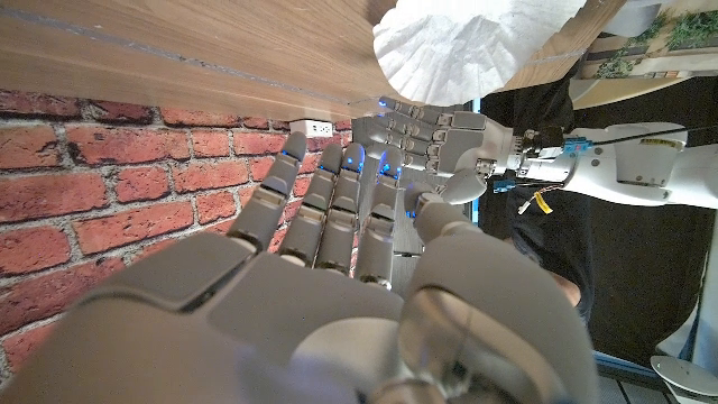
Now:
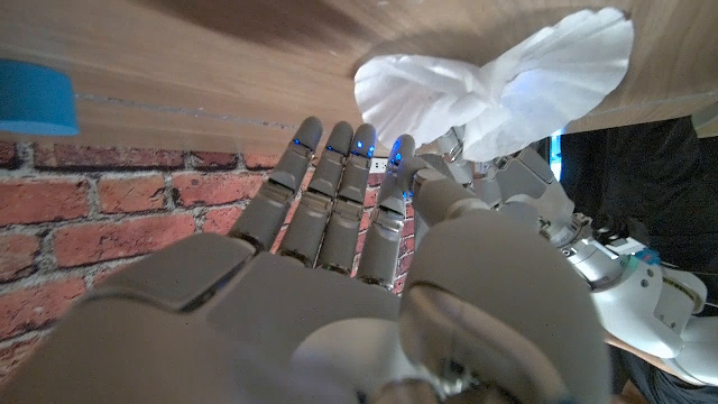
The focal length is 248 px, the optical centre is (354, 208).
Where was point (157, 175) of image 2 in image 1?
[44, 126]
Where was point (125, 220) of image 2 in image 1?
[3, 178]
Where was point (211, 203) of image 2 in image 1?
[124, 162]
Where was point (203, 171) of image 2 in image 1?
[109, 124]
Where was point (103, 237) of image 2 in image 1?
out of view
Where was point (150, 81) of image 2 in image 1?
out of view
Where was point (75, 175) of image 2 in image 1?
out of view
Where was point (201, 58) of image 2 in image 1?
out of view
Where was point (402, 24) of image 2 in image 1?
out of view
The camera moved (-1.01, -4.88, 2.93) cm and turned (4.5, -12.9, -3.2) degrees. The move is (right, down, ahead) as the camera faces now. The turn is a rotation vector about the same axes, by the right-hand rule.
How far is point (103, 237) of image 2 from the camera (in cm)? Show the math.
Match in image 1: out of view, so can't triangulate
Estimated depth ~ 39.4 cm
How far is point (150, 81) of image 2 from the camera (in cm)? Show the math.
Match in image 1: out of view, so can't triangulate
Estimated depth ~ 18.7 cm
